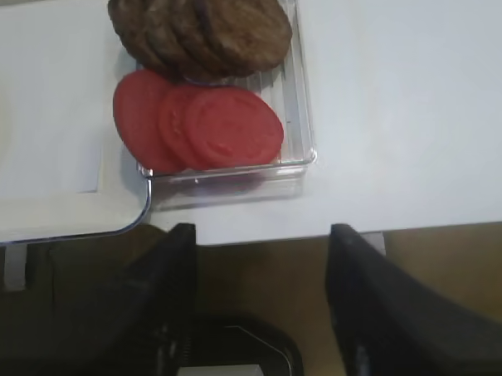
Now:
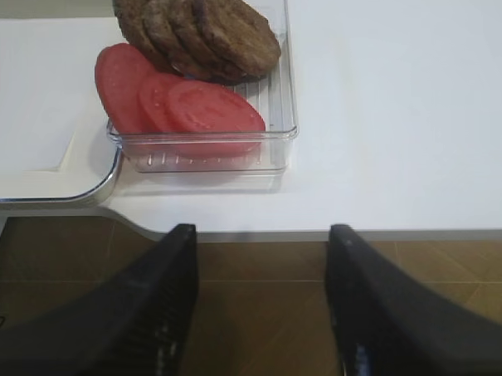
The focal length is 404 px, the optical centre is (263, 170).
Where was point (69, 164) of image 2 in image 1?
[105, 183]
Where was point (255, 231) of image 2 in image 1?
[282, 238]
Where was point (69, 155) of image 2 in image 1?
[103, 173]
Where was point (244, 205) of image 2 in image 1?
[269, 213]
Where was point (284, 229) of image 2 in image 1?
[307, 235]
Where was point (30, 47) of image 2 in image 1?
[32, 44]
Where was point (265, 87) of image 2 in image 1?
[279, 73]
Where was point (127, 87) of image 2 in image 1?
[146, 122]
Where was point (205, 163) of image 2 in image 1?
[229, 177]
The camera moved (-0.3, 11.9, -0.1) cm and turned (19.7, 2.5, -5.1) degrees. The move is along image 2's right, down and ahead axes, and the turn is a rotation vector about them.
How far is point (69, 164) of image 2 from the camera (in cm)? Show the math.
In image 1: (105, 183)
Lens distortion: small
Corrected for the turn = (105, 183) rotated by (-19.7, -2.5, 5.1) degrees = (65, 314)
Shift in y = 314 - 164 = 150 px
Pixels from centre = 314 - 170 = 144 px
Depth = (focal length * move down - pixels from centre * move ahead) / shift = (404 * 11.9 - 144 * (-0.1)) / 150 = (4807.6 - (-14.4)) / 150 = 4822 / 150 = 32.1 cm
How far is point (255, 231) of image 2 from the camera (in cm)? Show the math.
In image 1: (282, 238)
Lens distortion: small
Corrected for the turn = (282, 238) rotated by (-19.7, -2.5, 5.1) degrees = (252, 397)
Shift in y = 397 - 231 = 166 px
Pixels from centre = 397 - 170 = 227 px
Depth = (focal length * move down - pixels from centre * move ahead) / shift = (404 * 11.9 - 227 * (-0.1)) / 166 = (4807.6 - (-22.7)) / 166 = 4830.3 / 166 = 29.1 cm
